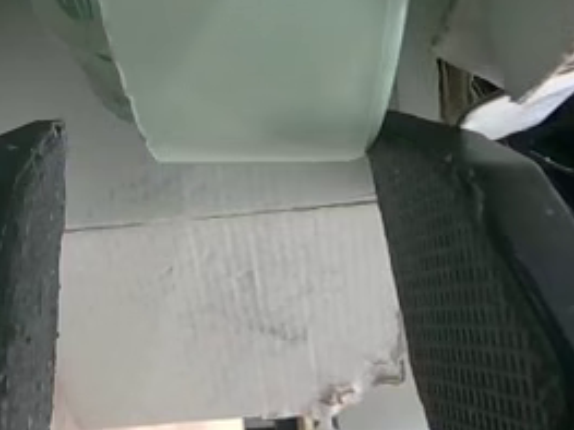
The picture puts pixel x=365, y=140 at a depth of 9.4 cm.
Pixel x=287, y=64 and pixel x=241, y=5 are 0.9 cm apart.
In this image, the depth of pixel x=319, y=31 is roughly 7.6 cm.
